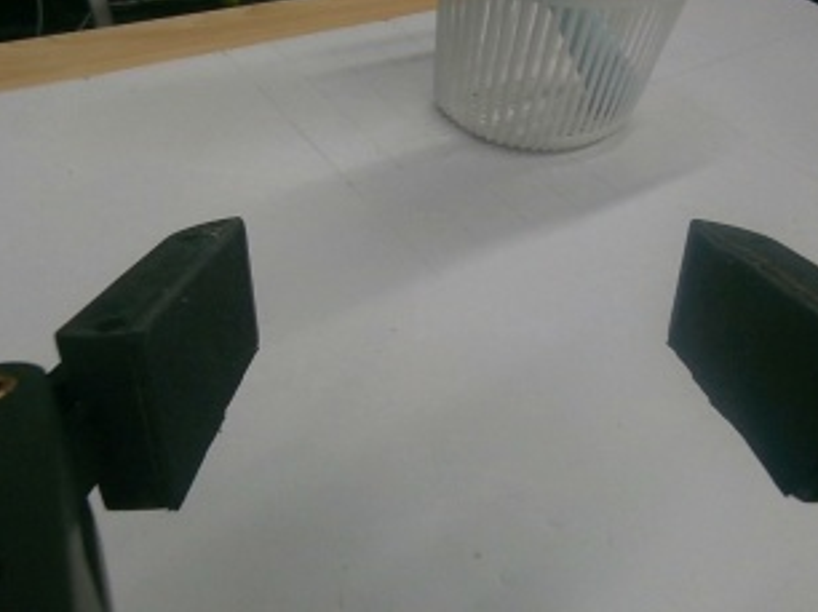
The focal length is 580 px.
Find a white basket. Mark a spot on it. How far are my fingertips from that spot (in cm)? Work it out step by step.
Where the fingertips would meet: at (461, 266), depth ≈ 10.8 cm
White basket: at (552, 38), depth ≈ 26.8 cm
Forward = object depth - fingertip depth = 26.8 - 10.8 = 16.0 cm
Right of the fingertips ≈ 4.9 cm
Down from the fingertips ≈ -11.3 cm
Straight-line distance = sqrt(forward^2 + right^2 + down^2) = sqrt(16.0^2 + 4.9^2 + (-11.3)^2) = 20.2 cm
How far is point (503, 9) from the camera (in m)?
0.264
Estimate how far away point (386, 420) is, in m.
0.200
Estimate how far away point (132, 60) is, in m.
0.376
